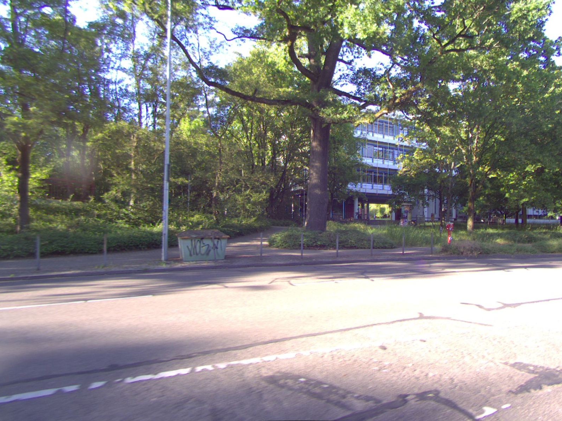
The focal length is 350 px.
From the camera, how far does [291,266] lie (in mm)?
10275

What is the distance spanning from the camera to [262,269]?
32.1 ft

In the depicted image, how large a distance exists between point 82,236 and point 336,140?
22121 millimetres

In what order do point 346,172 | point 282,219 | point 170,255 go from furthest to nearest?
point 346,172
point 282,219
point 170,255

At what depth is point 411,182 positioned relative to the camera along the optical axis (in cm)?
3693

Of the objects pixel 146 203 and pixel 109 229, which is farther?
pixel 146 203

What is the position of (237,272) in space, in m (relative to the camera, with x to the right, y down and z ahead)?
(-1.15, 1.58, 9.33)

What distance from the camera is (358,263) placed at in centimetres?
1127

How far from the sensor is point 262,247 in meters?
14.6

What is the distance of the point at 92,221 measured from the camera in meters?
15.3

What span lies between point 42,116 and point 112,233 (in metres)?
4.61

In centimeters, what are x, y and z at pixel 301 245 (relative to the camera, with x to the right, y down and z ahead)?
(96, 150, 1538)

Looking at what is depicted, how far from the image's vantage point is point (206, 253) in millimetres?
11874

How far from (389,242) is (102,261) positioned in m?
12.3

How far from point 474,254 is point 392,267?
6.89m

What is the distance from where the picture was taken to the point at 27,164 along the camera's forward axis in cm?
1535

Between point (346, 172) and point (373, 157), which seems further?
point (373, 157)

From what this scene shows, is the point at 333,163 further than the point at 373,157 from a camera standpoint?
No

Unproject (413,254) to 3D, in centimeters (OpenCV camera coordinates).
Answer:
(536, 170, 1358)

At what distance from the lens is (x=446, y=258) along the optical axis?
1260 cm

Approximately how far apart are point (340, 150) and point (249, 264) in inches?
1133

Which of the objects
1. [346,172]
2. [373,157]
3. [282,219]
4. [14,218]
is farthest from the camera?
[373,157]

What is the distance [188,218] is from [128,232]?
14.7 feet
